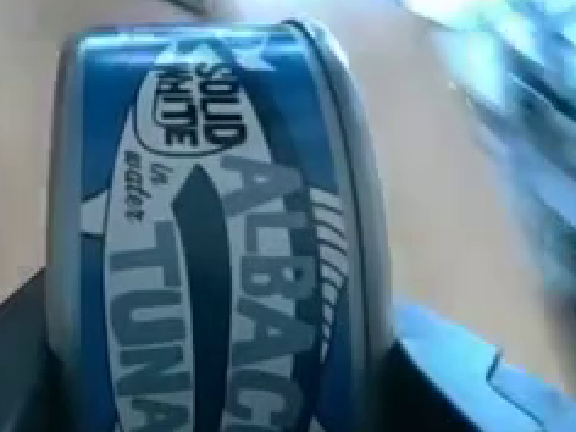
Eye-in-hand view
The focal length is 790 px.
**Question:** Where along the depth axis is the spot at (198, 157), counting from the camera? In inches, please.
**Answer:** 3.2 inches

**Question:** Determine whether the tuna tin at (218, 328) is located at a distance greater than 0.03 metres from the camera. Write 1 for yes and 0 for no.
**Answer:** 1

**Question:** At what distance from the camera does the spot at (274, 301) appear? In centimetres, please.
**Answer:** 8.0 centimetres

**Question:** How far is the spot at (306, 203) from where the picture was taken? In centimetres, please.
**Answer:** 8.3 centimetres

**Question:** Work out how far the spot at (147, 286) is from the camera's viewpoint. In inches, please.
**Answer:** 3.1 inches

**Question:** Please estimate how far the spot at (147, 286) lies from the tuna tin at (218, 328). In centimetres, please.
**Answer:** 0.8 centimetres

